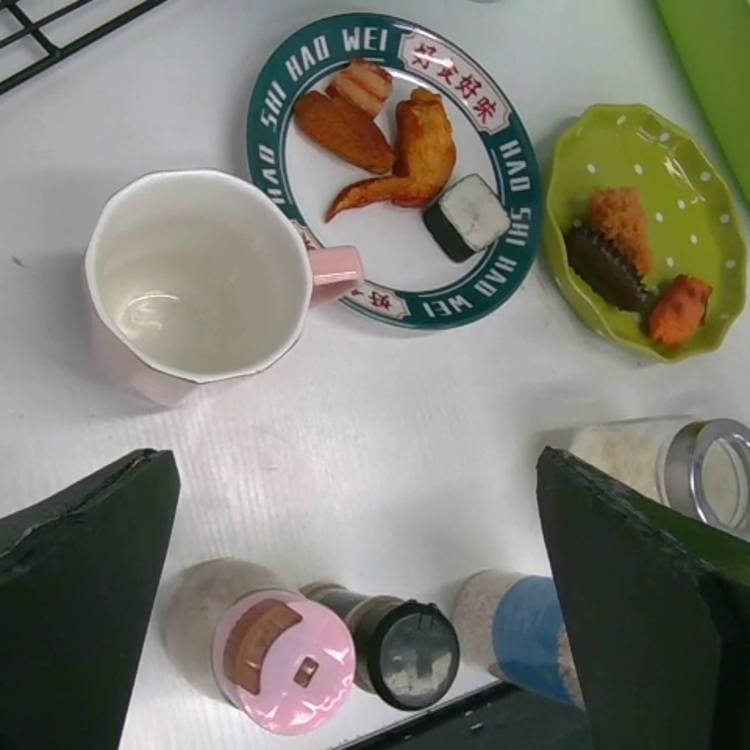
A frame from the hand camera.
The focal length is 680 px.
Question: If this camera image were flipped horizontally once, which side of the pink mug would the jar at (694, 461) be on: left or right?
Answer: left

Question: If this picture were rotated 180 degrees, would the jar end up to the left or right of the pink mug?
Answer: left

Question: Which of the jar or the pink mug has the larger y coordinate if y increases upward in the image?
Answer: the pink mug

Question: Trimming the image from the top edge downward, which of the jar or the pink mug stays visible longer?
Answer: the jar

